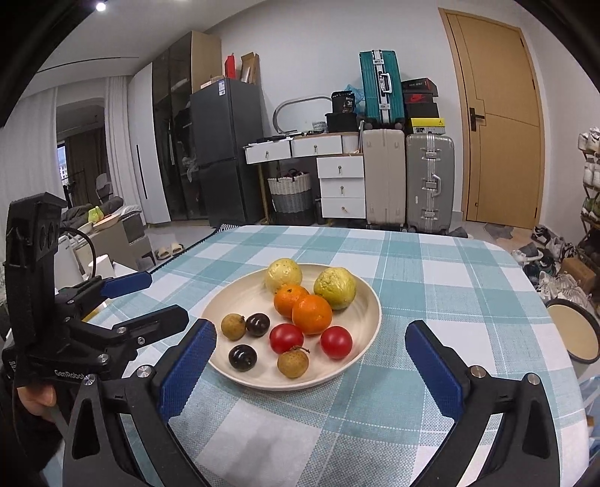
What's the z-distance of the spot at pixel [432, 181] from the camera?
1.444 metres.
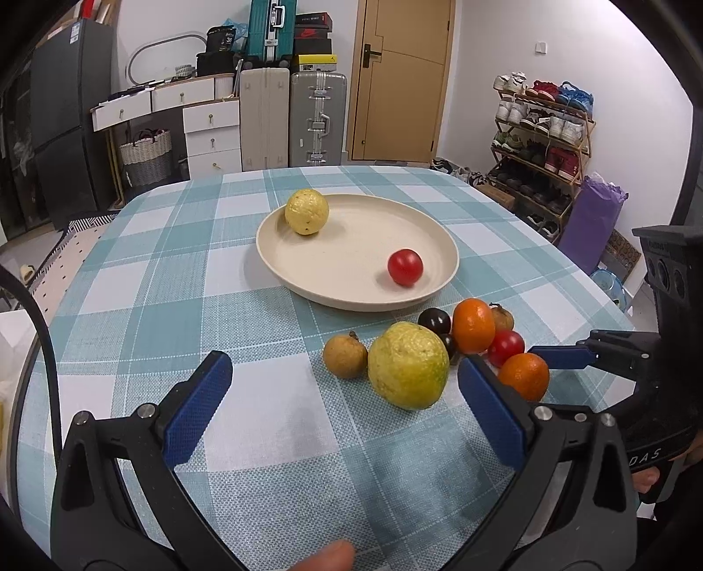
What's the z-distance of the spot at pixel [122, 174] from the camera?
1.370 metres.
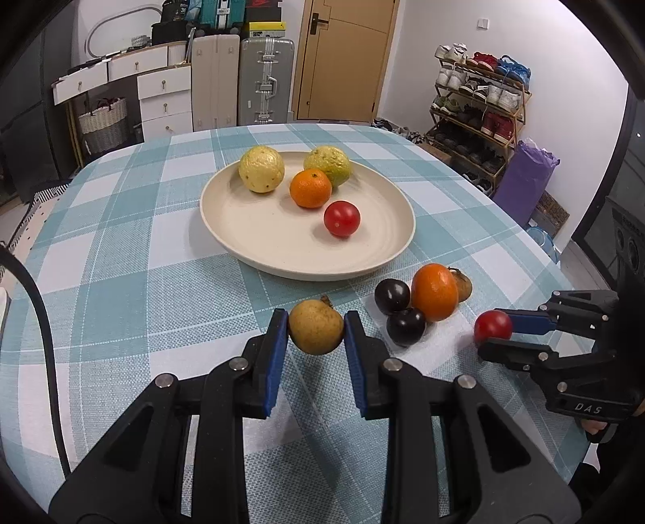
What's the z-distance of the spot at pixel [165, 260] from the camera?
0.203 metres.
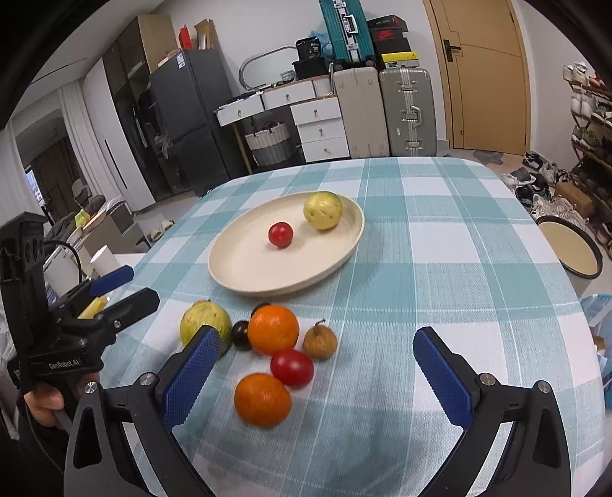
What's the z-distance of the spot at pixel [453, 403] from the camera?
0.063 metres.
